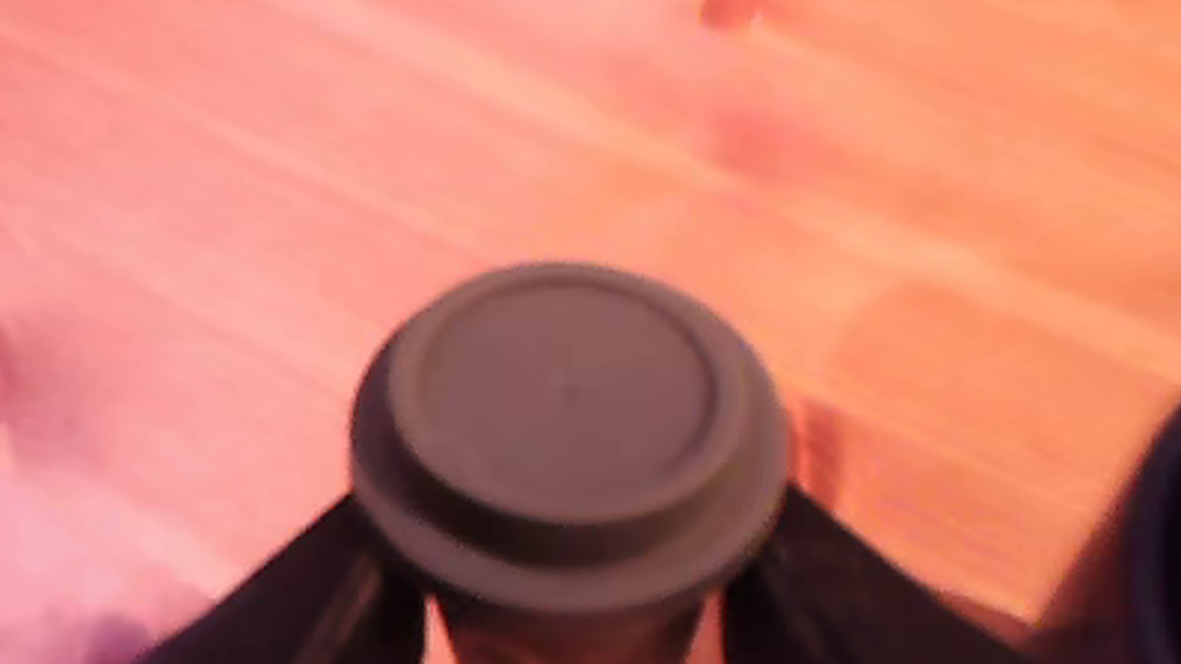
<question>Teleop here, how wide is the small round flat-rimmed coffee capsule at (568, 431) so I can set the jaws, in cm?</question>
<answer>Approximately 3.6 cm.</answer>
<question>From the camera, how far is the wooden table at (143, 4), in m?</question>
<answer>Approximately 0.345 m.</answer>
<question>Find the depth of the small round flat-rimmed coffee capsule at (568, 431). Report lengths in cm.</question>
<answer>Approximately 10.5 cm.</answer>
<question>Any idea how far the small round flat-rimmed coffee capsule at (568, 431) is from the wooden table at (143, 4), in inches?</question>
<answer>Approximately 10.5 in.</answer>
